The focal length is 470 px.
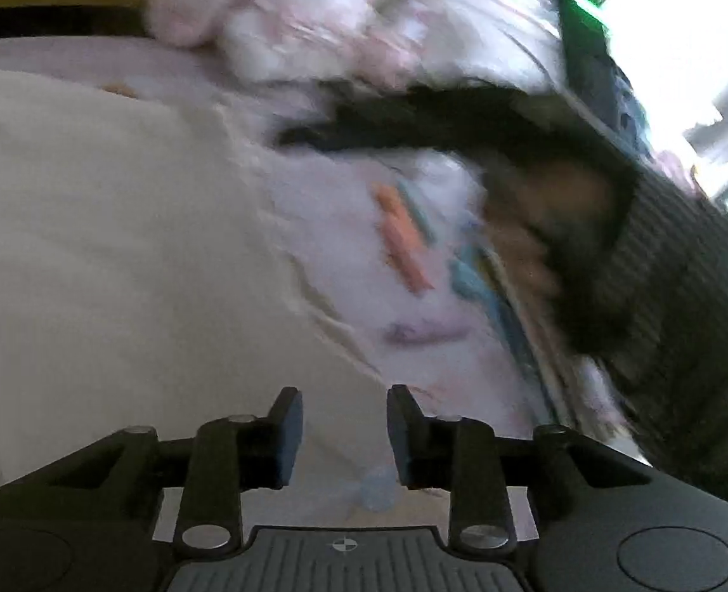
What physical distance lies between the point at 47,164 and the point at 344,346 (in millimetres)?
248

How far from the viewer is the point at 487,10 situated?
0.964m

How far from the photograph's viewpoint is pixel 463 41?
0.775 meters

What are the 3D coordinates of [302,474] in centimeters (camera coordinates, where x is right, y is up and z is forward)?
(-3.4, -10.1, 25.4)

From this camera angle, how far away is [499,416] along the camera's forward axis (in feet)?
1.162

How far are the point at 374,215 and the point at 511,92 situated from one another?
0.793 feet

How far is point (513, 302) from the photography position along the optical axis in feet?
1.363

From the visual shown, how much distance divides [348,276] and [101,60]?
30.7 centimetres

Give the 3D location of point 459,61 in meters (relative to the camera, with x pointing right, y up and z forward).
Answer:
(0.179, 0.430, 0.790)

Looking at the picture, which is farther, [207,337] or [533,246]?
[207,337]

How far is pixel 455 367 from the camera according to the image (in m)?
0.359

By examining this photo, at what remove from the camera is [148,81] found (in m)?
0.366

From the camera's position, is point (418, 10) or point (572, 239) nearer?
point (572, 239)

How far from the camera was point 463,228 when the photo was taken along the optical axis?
0.467 metres

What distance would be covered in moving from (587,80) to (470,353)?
251 mm

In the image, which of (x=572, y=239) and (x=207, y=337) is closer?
(x=572, y=239)

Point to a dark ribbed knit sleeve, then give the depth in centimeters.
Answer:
[727, 302], 16.2 centimeters

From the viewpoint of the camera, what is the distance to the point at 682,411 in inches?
7.15
